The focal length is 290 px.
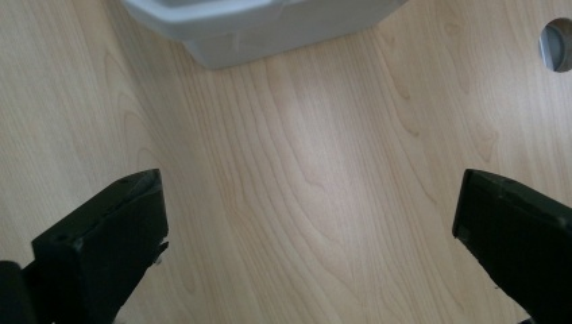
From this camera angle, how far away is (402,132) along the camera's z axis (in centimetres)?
25.7

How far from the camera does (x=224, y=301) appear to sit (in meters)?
0.25

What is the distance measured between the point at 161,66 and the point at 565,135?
0.37 metres

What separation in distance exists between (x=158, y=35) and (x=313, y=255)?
218 millimetres

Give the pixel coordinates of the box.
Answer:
(270, 26)

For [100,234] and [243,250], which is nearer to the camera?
[100,234]

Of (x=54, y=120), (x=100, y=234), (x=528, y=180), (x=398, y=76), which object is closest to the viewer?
(x=100, y=234)

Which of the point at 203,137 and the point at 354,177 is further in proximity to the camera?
the point at 354,177

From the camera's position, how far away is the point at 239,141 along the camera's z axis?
238mm

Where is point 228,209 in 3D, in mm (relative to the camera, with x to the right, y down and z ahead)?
(-47, 40, 241)

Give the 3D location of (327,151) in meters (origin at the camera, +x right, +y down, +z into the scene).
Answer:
(0.035, -0.008, 0.249)

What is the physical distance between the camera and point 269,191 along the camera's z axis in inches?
9.64

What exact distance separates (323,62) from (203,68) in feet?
0.32

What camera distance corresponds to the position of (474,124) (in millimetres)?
266

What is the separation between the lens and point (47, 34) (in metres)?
0.21

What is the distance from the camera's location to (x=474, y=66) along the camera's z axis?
0.26 metres

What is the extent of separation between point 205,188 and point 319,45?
5.88 inches

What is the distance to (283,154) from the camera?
0.24 metres
